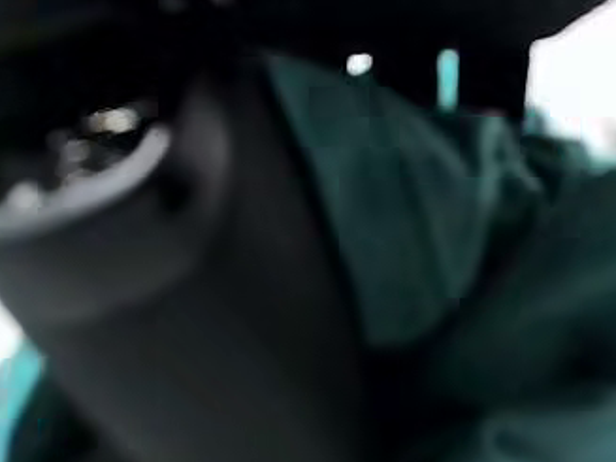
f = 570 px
In this photo, does the point at x=541, y=170 lie less than 60 millimeters from the point the shot was taken from?
[a] Yes [b] No

[b] No

Range to the point at x=232, y=438?
[a] 53 millimeters [b] 75 millimeters

[b] 75 millimeters

If I'm looking through this camera, how far away is the point at x=21, y=406?
[a] 124 millimeters [b] 85 millimeters [c] 59 millimeters [d] 40 millimeters

[b] 85 millimeters

What's the camera's distance to the point at x=277, y=461?
[a] 150 millimeters [b] 287 millimeters [c] 79 millimeters [d] 549 millimeters

[c] 79 millimeters

Give the depth of the point at x=317, y=445 relative to the camera.
[a] 42 millimeters [b] 22 millimeters [c] 79 millimeters

[c] 79 millimeters

